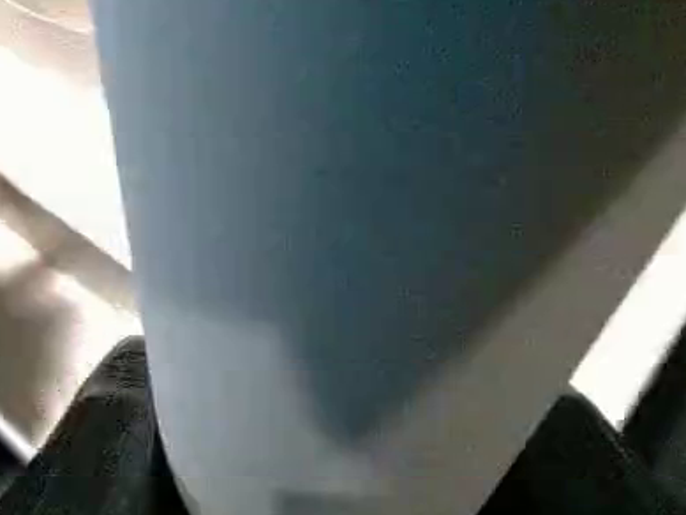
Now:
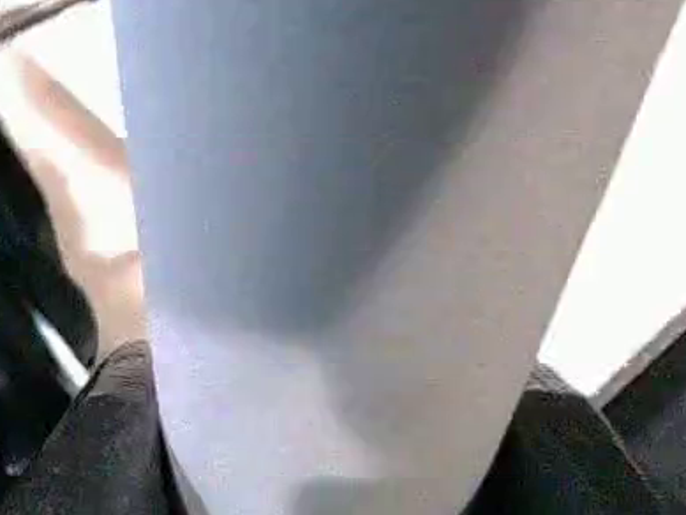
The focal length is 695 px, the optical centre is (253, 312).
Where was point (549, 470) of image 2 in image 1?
on the gripper
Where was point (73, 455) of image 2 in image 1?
on the gripper
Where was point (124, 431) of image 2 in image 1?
on the gripper
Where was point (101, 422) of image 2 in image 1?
on the gripper
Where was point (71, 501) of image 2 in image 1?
on the gripper
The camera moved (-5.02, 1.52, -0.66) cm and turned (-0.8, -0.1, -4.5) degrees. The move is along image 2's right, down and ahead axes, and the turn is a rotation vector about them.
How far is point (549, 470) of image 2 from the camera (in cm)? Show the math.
Same point in image 1: it moves with the camera, so can't triangulate
Depth: about 7.3 cm
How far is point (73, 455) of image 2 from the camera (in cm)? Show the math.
Same point in image 1: it moves with the camera, so can't triangulate
Depth: about 7.3 cm
